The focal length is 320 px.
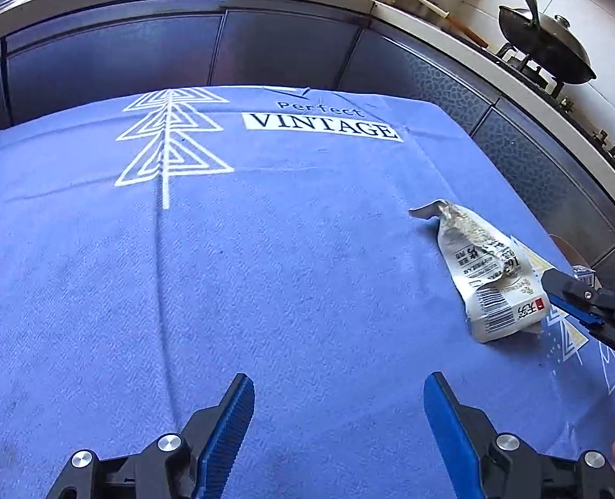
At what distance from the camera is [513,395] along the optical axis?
170mm

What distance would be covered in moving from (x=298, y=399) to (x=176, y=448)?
0.269 ft

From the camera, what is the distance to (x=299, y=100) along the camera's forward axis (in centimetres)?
33.3

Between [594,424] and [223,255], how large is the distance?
34.0cm

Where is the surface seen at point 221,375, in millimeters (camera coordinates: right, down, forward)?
(-41, 57, 137)

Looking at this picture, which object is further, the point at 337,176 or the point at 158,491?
the point at 337,176

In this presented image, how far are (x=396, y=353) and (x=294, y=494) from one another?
0.311 ft

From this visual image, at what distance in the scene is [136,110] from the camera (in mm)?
256

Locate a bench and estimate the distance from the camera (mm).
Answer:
[237, 276], 173 mm

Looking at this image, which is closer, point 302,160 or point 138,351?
point 138,351

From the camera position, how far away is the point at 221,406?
0.090 metres

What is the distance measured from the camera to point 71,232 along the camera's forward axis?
161mm

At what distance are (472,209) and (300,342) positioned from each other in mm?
228

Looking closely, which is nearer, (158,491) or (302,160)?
(158,491)

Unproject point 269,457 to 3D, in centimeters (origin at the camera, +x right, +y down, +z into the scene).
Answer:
(-1.9, 9.0, 11.9)

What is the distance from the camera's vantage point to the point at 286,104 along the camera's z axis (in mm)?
319

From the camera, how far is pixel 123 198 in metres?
0.187

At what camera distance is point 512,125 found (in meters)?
0.511
